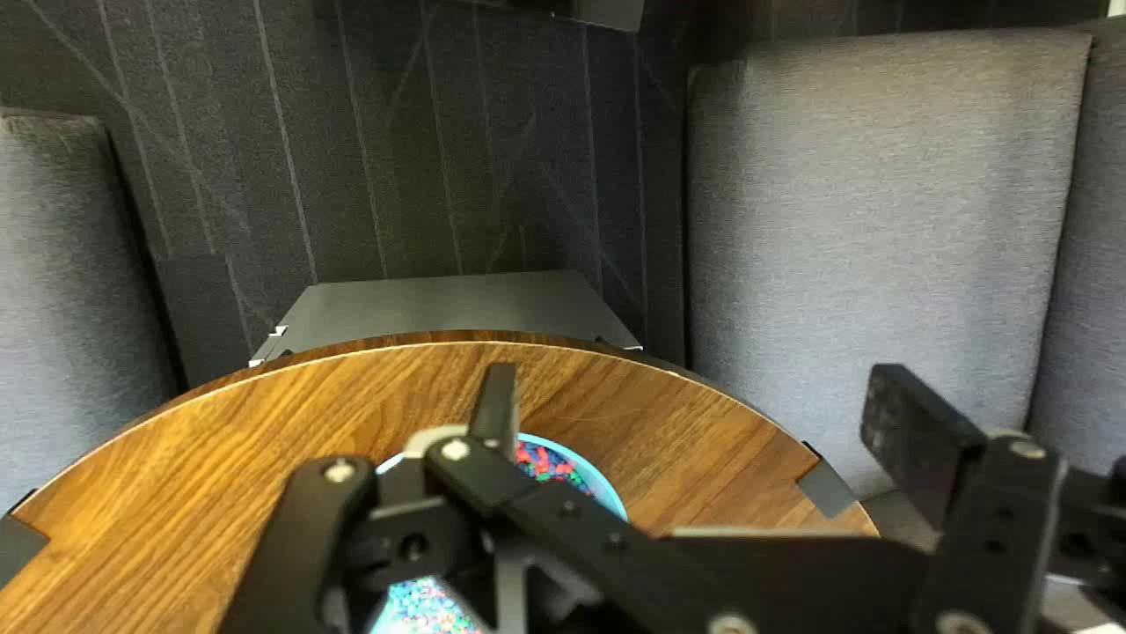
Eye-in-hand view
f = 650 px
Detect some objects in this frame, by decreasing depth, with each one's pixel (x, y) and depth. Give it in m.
gray upholstered chair: [950, 207], 0.768 m
gray upholstered chair: [84, 352], 0.687 m

